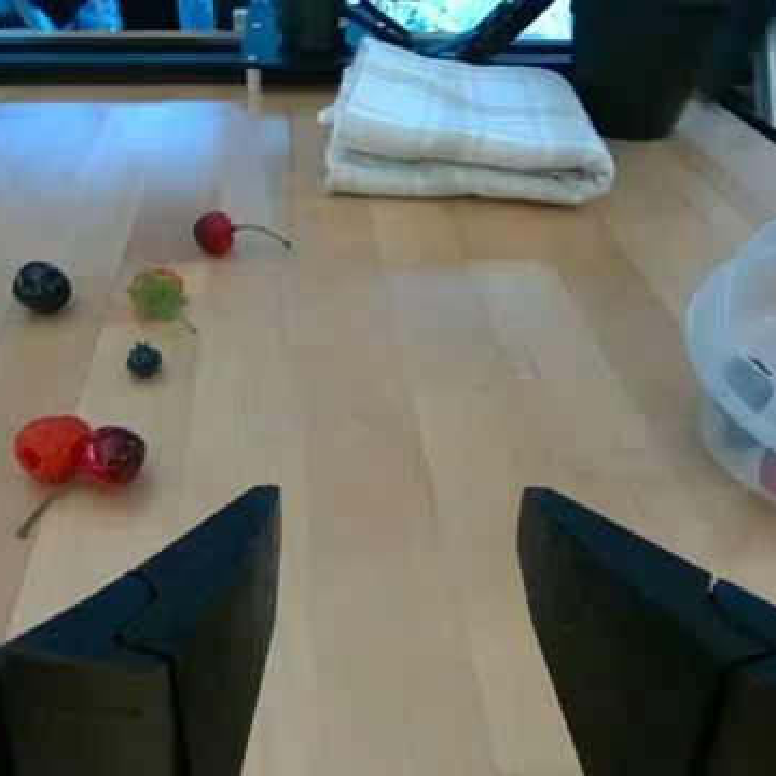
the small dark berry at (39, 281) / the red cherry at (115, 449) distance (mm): 123
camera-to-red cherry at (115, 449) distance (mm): 247
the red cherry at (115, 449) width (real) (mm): 21
